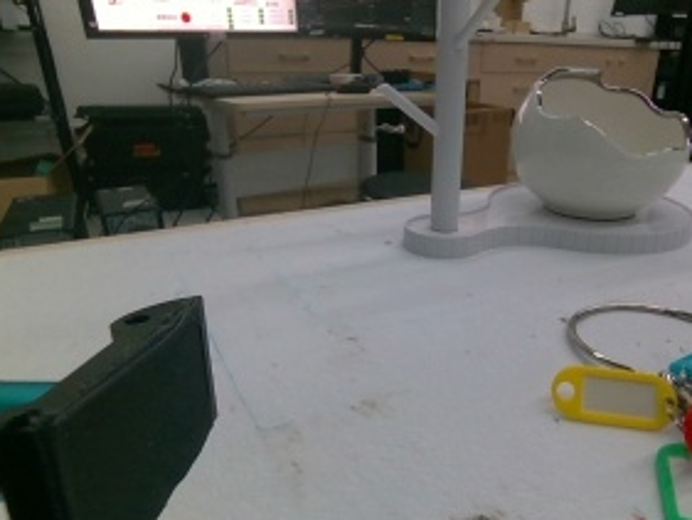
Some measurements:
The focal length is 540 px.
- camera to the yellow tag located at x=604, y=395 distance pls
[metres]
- 0.217 m.
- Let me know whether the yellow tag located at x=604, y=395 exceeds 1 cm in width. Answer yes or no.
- Yes.
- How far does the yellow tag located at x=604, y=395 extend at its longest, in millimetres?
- 48 mm.
